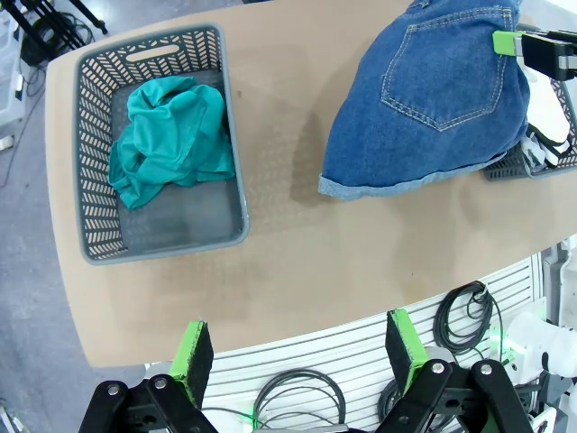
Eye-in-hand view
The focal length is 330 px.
| point <272, 103> compared to point <334, 358>, nearer | Point <272, 103>. |
| spatial distance point <361, 360> to point <113, 251> | 54.4 cm. |
| point <182, 317> distance to camera | 48.6 cm. |
| further back: point <361, 360> or point <113, 251> | Point <361, 360>. |
